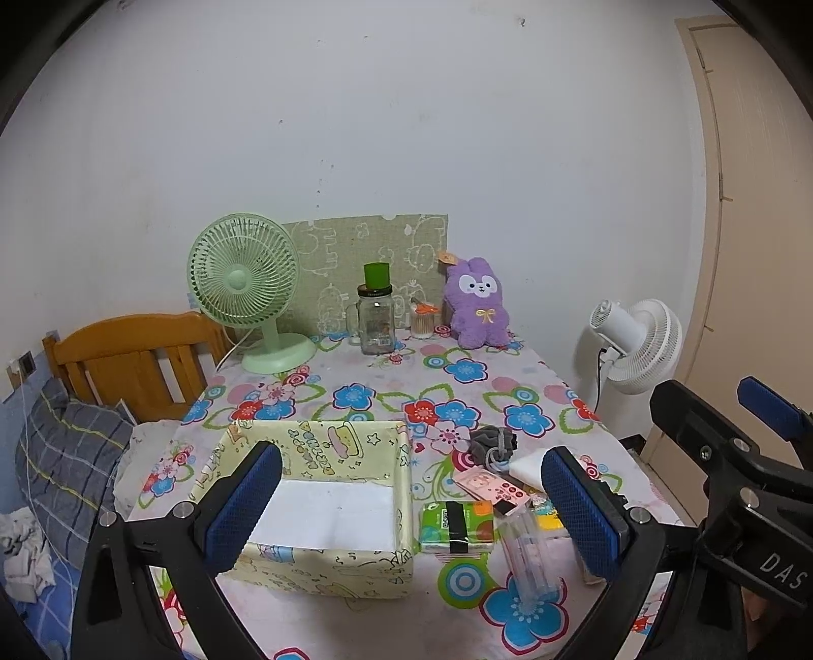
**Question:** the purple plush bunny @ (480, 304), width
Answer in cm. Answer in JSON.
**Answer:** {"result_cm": 11.9}

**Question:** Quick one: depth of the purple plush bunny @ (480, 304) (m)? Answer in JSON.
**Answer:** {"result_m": 0.669}

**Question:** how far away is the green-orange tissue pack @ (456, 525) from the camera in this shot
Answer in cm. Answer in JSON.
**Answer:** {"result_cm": 27.5}

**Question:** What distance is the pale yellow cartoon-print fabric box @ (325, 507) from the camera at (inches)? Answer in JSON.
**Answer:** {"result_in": 12.2}

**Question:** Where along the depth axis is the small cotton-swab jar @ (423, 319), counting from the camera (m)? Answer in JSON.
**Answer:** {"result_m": 0.709}

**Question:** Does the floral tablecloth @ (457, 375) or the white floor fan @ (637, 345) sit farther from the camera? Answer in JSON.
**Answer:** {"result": "white floor fan"}

